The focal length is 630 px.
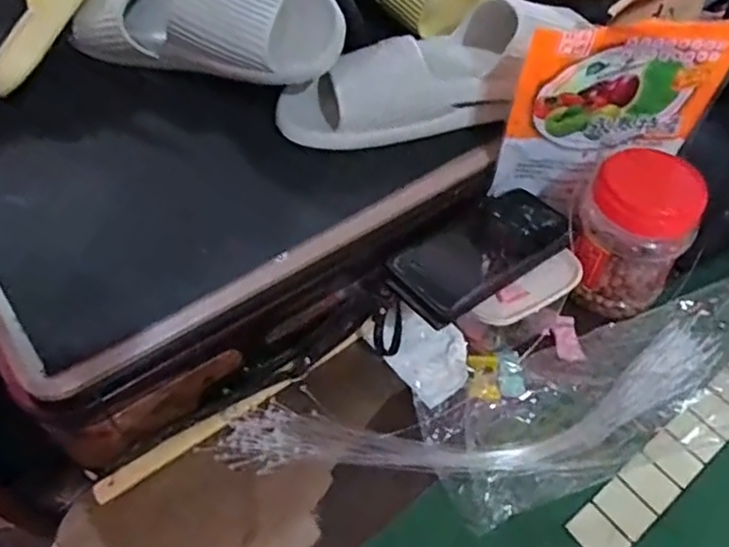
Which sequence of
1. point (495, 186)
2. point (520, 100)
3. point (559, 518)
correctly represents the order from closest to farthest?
point (559, 518) < point (520, 100) < point (495, 186)

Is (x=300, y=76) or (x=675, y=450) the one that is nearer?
(x=675, y=450)

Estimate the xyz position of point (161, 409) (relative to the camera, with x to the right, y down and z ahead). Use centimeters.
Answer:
(-15.6, 10.4, 49.6)

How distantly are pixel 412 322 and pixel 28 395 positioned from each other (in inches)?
11.82

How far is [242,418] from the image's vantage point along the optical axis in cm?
51.3

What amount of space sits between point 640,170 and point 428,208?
0.177 m

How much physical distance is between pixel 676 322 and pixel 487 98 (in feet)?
0.859

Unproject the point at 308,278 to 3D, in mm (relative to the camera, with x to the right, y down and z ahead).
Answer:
(-44, 4, 504)

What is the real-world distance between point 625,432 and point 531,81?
288 mm

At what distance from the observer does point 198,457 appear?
0.496 metres

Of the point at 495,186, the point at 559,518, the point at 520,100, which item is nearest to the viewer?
the point at 559,518

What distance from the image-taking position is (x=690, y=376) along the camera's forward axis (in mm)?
533

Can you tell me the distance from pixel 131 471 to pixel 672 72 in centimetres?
52.5

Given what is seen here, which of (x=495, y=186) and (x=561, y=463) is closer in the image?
(x=561, y=463)

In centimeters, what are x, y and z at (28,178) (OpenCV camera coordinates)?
(-29.9, -8.5, 57.4)

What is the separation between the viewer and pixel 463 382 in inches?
20.75

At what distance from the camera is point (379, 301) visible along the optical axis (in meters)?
0.538

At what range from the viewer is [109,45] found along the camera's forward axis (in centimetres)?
57.8

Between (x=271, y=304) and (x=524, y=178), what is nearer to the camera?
(x=271, y=304)

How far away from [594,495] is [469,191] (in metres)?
0.273

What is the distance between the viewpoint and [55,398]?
42.8cm

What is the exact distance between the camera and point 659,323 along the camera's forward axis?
0.551 metres

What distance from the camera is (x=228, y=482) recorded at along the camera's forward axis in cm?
48.4
